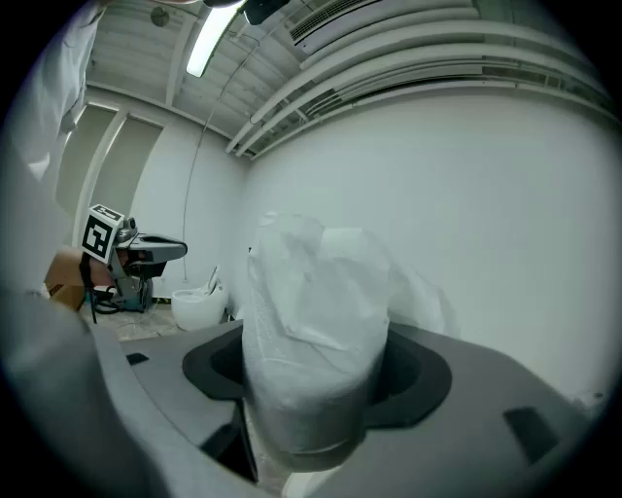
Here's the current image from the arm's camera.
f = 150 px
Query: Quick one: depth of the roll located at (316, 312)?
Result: 70 millimeters
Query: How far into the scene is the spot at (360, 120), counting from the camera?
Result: 1021 millimeters
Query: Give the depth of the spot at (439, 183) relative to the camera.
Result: 602 millimeters
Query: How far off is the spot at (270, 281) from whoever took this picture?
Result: 75 millimeters
